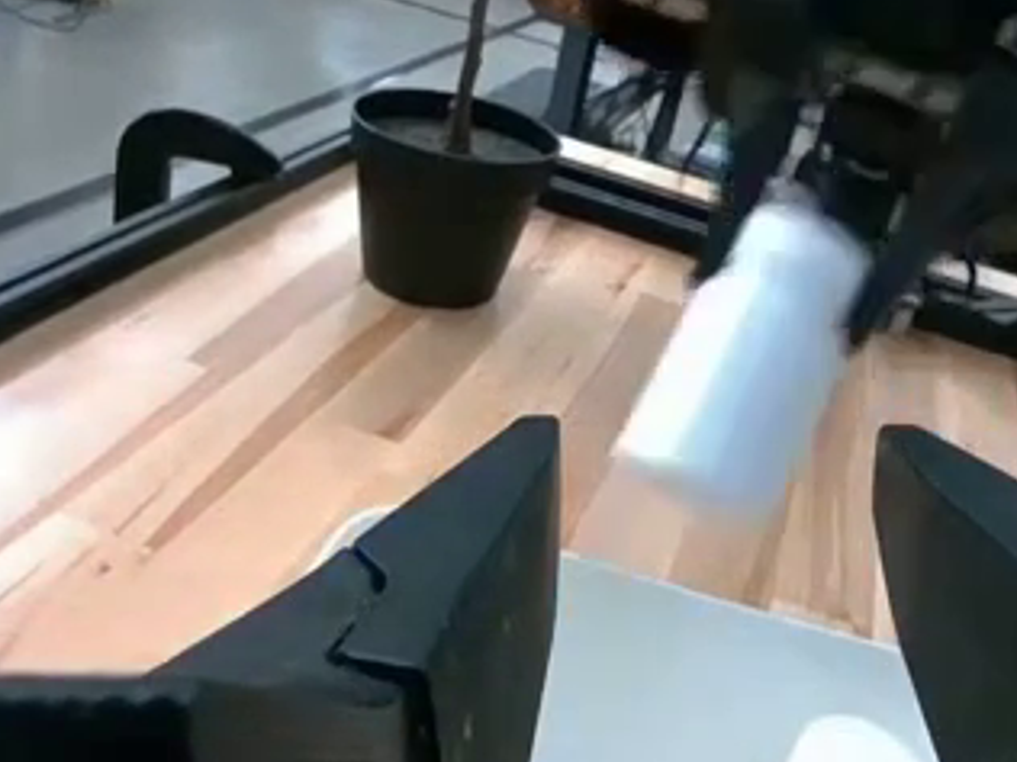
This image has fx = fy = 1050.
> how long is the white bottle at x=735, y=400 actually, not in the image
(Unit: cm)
About 7.7 centimetres, I think.
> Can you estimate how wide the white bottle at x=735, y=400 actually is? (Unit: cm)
Best guess: 4.3 centimetres.
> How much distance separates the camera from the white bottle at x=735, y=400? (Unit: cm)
Its depth is about 24.8 centimetres.
